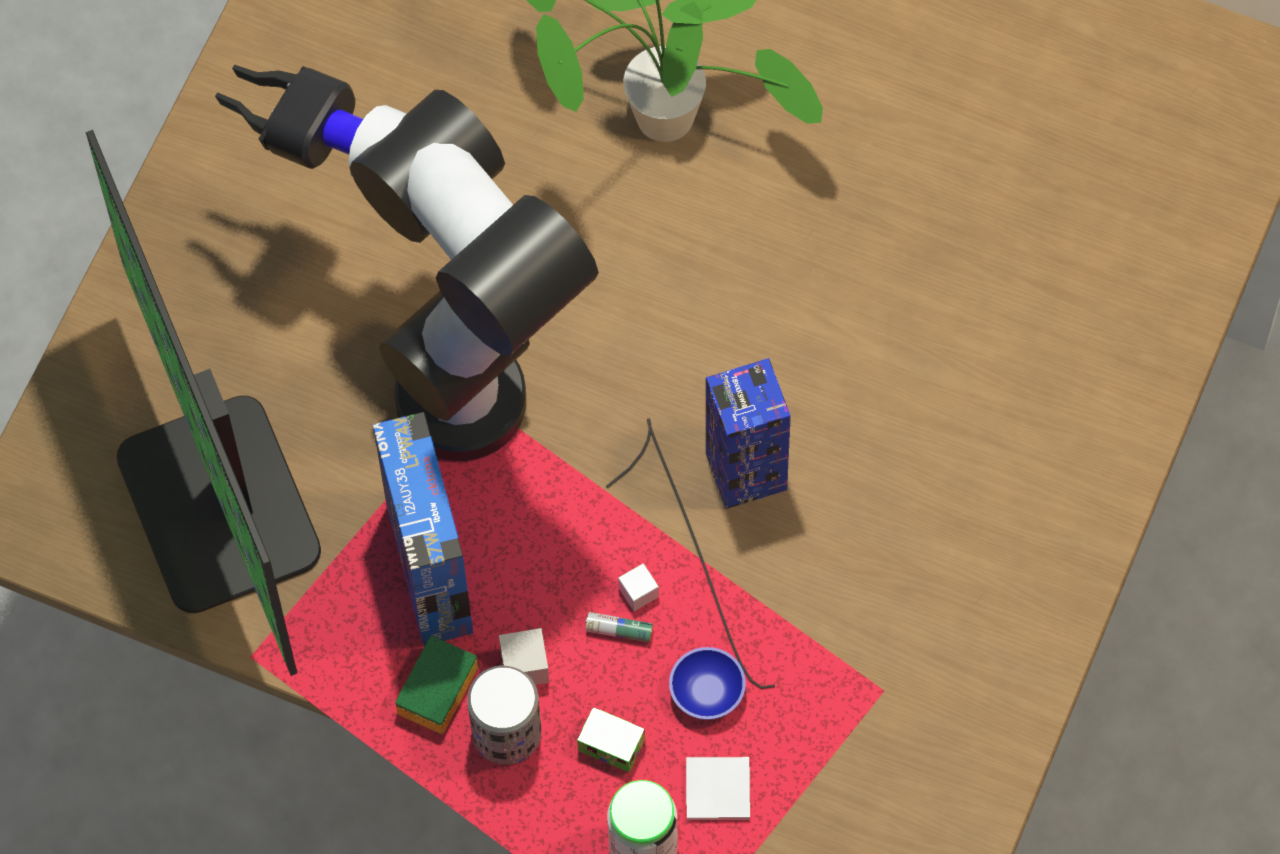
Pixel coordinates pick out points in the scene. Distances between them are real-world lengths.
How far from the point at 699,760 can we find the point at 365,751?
97.5cm

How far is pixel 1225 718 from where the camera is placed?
5.554 m

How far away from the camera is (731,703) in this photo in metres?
4.687

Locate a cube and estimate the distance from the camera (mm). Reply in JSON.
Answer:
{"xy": [526, 654], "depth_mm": 4678}

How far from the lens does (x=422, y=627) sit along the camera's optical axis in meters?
4.680

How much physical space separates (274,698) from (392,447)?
1.072m

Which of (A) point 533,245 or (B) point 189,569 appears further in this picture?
(B) point 189,569

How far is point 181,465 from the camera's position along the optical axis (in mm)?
4807

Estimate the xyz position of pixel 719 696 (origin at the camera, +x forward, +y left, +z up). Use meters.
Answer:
(4.700, -0.084, -0.286)

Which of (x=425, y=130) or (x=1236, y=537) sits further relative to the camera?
(x=1236, y=537)

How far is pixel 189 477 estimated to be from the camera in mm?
4802

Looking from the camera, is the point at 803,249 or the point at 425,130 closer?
the point at 425,130

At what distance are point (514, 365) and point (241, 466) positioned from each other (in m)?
0.342

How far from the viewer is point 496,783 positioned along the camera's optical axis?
183.82 inches

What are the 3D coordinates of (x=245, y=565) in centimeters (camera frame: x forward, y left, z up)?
(463.7, 41.3, -14.5)

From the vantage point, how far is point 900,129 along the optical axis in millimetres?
4969

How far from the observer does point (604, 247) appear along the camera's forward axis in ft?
16.128

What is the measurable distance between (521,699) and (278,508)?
1.264 feet
